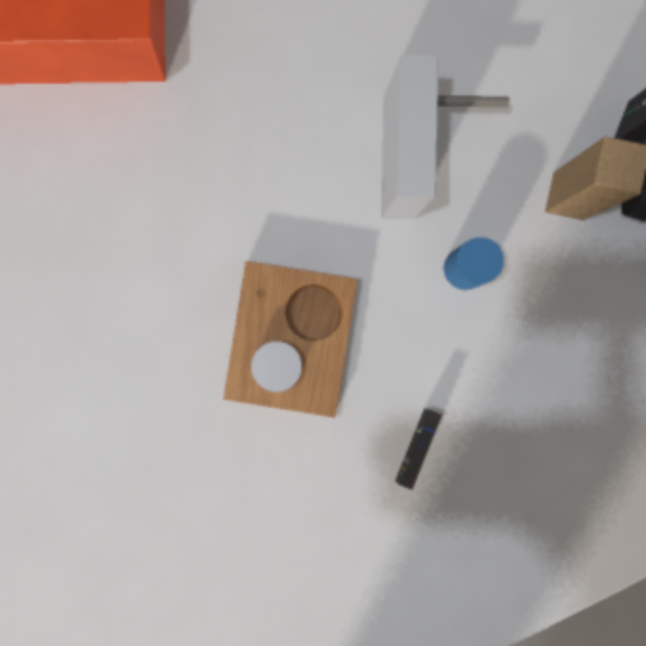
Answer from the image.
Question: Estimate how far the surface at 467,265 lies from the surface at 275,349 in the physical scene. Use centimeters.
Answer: 12.7

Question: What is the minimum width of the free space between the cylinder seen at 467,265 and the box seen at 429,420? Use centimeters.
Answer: 8.0

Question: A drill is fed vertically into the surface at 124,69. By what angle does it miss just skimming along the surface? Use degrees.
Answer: 0

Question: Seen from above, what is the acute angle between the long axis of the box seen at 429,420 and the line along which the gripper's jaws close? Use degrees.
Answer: 70

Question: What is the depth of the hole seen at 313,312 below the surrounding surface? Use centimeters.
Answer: 1.6

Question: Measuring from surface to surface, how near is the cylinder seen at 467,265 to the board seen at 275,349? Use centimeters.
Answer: 5.8

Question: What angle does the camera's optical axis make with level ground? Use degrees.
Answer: 85

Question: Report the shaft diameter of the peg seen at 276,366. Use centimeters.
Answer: 3.1

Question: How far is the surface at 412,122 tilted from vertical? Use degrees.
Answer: 90

